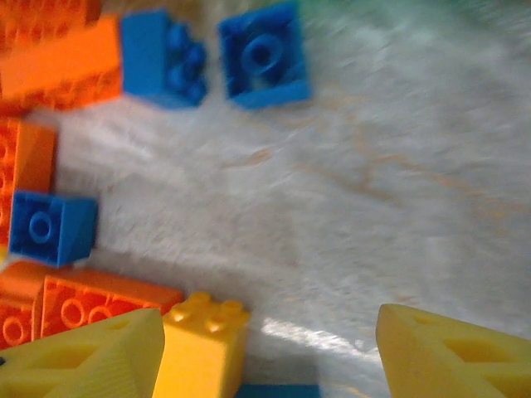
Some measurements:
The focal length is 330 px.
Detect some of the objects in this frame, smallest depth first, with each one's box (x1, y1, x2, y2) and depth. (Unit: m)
1. yellow toy brick: [153, 292, 251, 398], 0.124 m
2. blue toy brick: [120, 9, 207, 109], 0.124 m
3. blue toy brick: [218, 2, 312, 109], 0.126 m
4. orange toy brick: [0, 16, 122, 109], 0.134 m
5. orange toy brick: [41, 269, 183, 337], 0.154 m
6. blue toy brick: [9, 191, 97, 268], 0.154 m
7. orange toy brick: [0, 119, 56, 246], 0.160 m
8. orange toy brick: [0, 261, 64, 350], 0.163 m

